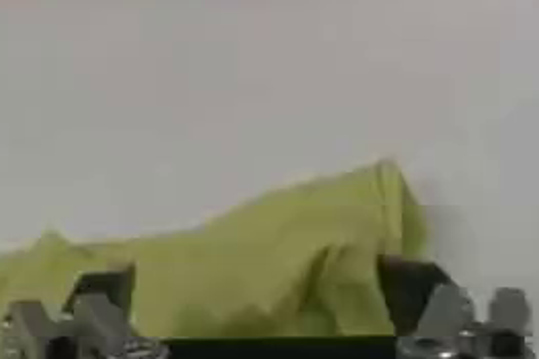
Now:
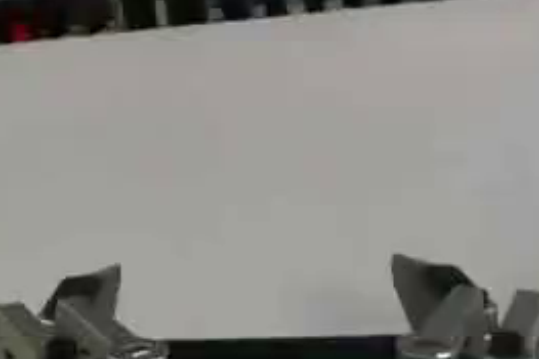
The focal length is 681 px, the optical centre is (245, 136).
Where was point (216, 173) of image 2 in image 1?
[232, 122]
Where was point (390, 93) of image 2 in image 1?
[406, 52]
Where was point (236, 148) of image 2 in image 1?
[252, 99]
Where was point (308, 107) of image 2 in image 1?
[324, 63]
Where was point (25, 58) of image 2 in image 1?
[43, 6]
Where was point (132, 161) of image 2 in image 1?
[149, 108]
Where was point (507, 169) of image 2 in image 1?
[519, 129]
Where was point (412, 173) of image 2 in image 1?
[426, 129]
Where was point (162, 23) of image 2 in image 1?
out of view
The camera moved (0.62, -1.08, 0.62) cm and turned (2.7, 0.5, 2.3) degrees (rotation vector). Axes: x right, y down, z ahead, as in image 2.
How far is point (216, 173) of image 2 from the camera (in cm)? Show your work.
Same point in image 1: (232, 122)
Lens distortion: small
With the camera's turn undone = (232, 122) rotated by (-2.7, -0.5, -2.3) degrees = (226, 155)
Parallax in y = 155 − 173 = -18 px
Pixels from centre = 155 − 136 = 19 px
Depth = (focal length × move down − pixels from centre × move ahead) / parallax = (681 × (-1.08) − 19 × 0.62) / (-18) = (-735.48 − 11.78) / (-18) = -747.26 / (-18) = 41.5 cm
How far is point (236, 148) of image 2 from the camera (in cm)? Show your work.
Same point in image 1: (252, 99)
Lens distortion: small
With the camera's turn undone = (252, 99) rotated by (-2.7, -0.5, -2.3) degrees = (245, 131)
Parallax in y = 131 − 148 = -17 px
Pixels from centre = 131 − 136 = -5 px
Depth = (focal length × move down − pixels from centre × move ahead) / parallax = (681 × (-1.08) − (-5) × 0.62) / (-17) = (-735.48 − (-3.1)) / (-17) = -732.38 / (-17) = 43.1 cm
